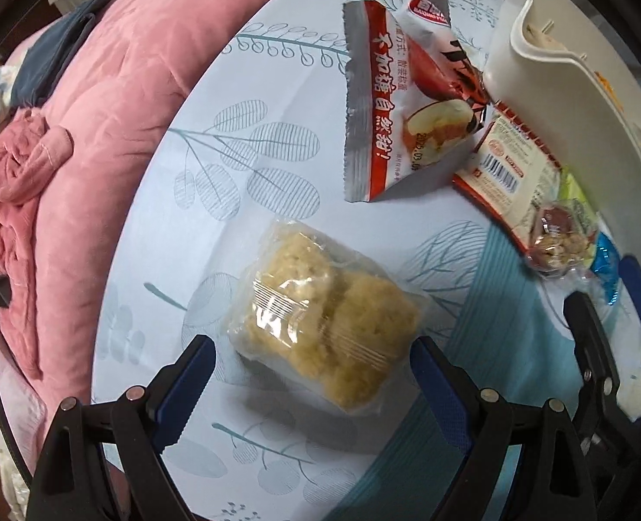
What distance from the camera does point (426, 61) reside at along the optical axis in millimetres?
69

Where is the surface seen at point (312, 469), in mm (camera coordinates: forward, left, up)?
(129, 3, -129)

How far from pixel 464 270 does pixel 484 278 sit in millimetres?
16

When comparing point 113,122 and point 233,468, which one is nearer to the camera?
point 233,468

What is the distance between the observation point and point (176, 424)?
65mm

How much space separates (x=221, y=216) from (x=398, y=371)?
0.126 m

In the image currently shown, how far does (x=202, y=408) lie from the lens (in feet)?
0.421

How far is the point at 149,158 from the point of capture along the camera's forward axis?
12.02 inches

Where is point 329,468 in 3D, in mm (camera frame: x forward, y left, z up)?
(129, -7, -128)

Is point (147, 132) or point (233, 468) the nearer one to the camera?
point (233, 468)

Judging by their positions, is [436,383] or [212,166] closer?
[436,383]

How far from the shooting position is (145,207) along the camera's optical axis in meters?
0.132

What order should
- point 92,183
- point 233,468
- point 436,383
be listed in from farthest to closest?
point 92,183, point 233,468, point 436,383

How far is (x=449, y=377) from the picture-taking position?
0.079m

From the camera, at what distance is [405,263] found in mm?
134

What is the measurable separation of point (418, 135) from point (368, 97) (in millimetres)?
27

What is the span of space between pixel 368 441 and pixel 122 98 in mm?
512

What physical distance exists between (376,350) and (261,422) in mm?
83

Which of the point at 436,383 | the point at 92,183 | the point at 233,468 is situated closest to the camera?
the point at 436,383

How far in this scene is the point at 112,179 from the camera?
0.275 m

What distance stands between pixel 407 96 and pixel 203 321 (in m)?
0.139

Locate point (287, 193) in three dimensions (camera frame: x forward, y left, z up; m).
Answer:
(0.133, 0.016, 0.035)

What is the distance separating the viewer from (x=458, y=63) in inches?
3.08
